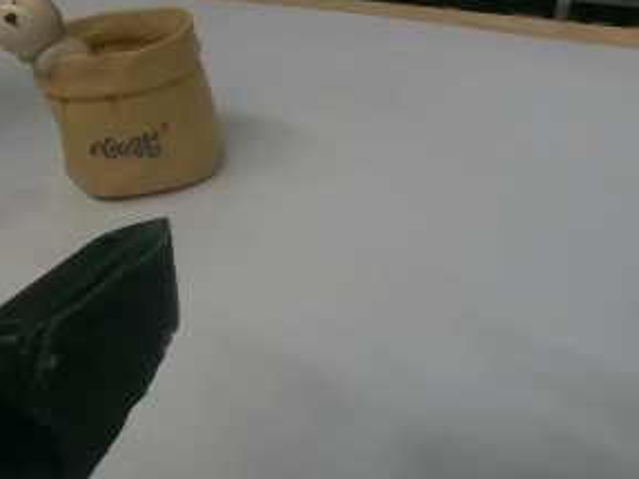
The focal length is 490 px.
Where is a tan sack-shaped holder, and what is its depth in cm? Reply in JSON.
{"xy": [128, 94], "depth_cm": 22.0}
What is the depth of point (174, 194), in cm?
25.6
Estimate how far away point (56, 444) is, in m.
0.057
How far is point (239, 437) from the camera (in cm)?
15.4
